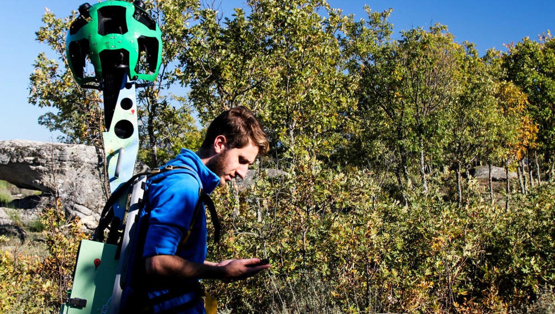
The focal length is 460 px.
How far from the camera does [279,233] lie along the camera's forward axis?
4.98m

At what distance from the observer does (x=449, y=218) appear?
506 centimetres

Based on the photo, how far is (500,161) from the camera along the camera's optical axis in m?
27.9

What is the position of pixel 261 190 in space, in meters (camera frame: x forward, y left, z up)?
(5.03, 0.18, -0.37)

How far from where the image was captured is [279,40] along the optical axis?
988 cm

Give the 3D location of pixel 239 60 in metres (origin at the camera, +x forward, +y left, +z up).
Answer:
(9.42, 0.79, 1.98)

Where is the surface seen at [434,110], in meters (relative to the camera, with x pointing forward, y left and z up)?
(21.97, -7.56, 2.21)

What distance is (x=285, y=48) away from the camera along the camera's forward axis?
10258 millimetres

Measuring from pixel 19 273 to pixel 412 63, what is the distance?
64.0ft

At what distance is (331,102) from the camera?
1293cm

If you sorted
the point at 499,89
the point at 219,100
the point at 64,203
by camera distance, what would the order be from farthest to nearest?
the point at 499,89, the point at 64,203, the point at 219,100

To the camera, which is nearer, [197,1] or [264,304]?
[264,304]

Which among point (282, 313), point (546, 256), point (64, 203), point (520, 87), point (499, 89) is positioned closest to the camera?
point (282, 313)

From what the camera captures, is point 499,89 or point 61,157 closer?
point 61,157

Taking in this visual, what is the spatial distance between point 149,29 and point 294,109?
7.76m

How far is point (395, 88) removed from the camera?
22.5m

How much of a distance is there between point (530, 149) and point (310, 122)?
84.6ft

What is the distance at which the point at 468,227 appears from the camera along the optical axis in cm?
552

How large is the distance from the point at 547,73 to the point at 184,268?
39.2m

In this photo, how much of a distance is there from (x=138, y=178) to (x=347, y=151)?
67.0 ft

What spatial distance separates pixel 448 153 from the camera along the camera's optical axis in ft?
79.7

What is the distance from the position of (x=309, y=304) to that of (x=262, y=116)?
19.3 ft

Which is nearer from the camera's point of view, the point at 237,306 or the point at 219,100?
the point at 237,306
